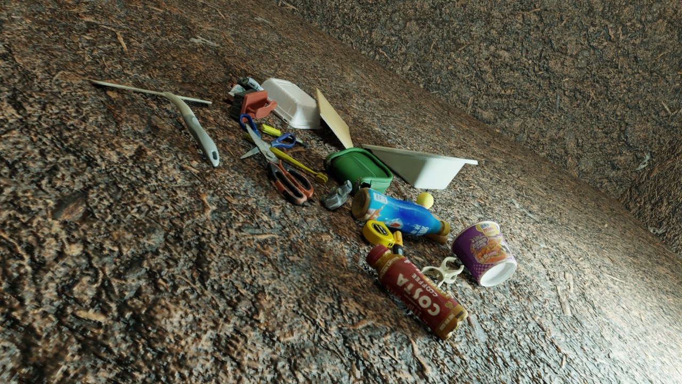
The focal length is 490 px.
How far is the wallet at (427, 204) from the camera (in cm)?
107.1
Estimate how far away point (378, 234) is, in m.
0.88
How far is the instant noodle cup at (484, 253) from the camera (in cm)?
99.0
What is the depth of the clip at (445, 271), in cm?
89.8
